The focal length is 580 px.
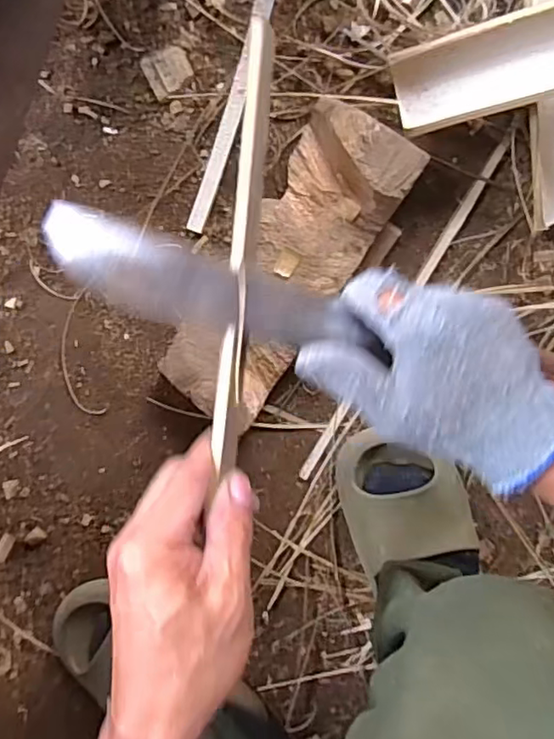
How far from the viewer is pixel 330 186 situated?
0.48 meters

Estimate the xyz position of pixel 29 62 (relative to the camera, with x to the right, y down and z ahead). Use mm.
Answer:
(-148, -185, 322)

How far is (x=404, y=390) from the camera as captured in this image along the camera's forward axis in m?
0.32

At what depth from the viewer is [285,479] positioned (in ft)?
1.92

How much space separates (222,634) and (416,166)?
359mm

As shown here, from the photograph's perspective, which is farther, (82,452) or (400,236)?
(82,452)

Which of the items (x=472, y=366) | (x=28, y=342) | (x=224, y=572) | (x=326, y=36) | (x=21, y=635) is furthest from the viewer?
(x=21, y=635)

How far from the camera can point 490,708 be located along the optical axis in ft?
0.67

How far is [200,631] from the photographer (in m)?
0.27

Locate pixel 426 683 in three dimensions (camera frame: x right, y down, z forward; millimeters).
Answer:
(52, 105, 220)

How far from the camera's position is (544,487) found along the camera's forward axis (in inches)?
12.97

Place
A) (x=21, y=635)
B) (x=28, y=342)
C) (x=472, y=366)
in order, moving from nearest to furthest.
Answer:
(x=472, y=366), (x=28, y=342), (x=21, y=635)

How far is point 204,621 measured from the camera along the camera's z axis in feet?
0.90

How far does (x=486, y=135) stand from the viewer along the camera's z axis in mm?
489

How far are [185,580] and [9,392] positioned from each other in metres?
0.38

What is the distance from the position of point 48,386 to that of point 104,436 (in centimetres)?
7.2

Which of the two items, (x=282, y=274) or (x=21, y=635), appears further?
(x=21, y=635)

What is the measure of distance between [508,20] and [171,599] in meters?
0.44

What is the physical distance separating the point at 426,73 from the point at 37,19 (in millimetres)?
292

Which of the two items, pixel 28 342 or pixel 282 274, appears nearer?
pixel 282 274

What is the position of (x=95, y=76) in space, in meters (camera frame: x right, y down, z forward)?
(-0.171, -0.280, 0.511)

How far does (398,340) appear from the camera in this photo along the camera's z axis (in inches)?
12.64

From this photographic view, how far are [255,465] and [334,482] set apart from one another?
3.05 inches
